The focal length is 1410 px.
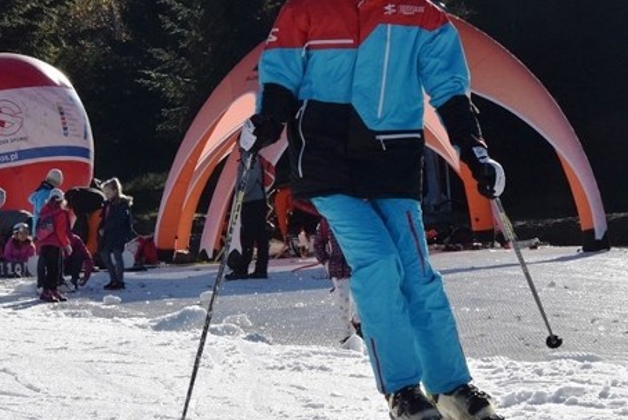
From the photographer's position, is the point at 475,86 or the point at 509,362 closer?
the point at 509,362

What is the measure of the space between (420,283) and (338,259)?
3.91 metres

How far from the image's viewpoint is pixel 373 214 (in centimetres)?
511

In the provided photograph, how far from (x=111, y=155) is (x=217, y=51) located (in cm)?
798

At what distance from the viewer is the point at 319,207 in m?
5.23

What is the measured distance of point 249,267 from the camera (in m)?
17.4

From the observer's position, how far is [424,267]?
5154 millimetres

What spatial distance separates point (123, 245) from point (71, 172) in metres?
6.00

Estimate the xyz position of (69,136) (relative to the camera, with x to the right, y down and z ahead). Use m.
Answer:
(-3.81, -1.15, 21.90)

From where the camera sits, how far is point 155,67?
43988mm

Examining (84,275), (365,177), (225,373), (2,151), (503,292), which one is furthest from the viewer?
(2,151)

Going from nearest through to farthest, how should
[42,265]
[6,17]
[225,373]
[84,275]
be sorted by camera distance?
[225,373] → [42,265] → [84,275] → [6,17]

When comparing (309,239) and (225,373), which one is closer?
(225,373)

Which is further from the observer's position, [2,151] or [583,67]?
[583,67]

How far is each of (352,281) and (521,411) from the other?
1155 millimetres

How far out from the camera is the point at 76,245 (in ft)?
52.3

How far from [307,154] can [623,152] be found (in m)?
31.1

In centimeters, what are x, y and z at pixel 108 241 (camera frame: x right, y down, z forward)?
(-234, 35, 1598)

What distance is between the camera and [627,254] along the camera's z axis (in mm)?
16833

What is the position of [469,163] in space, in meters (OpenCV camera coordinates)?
(0.58, -0.17, 5.31)

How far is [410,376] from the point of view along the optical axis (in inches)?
198

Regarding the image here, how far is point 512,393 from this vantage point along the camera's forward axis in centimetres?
622

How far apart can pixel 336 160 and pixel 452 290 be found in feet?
24.4
